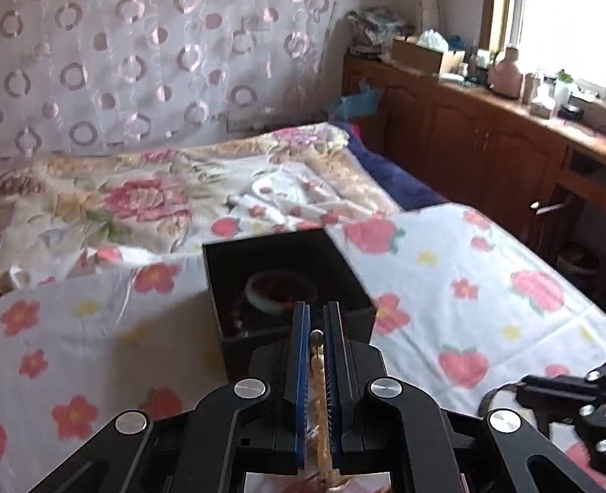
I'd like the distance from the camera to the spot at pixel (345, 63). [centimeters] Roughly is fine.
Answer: Depth: 218 cm.
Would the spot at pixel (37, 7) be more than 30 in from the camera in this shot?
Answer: yep
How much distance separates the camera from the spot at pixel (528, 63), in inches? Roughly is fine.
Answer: 57 in or so.
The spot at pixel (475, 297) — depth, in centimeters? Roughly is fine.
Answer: Depth: 40 cm.
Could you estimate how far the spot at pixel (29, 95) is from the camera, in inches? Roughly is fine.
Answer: I'd say 59 in.
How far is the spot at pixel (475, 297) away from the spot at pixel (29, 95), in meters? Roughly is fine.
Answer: Estimated: 2.13 m.
